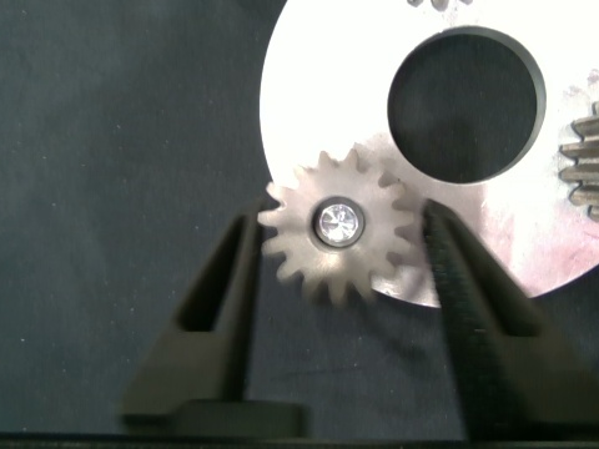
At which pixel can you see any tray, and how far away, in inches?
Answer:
I don't see the tray anywhere in the frame.
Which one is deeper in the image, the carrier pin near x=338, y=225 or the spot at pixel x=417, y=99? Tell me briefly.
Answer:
The spot at pixel x=417, y=99 is further away.
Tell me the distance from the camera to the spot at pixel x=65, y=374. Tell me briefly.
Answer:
Its depth is about 6.7 inches.
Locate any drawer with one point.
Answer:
I don't see the drawer anywhere in the frame.
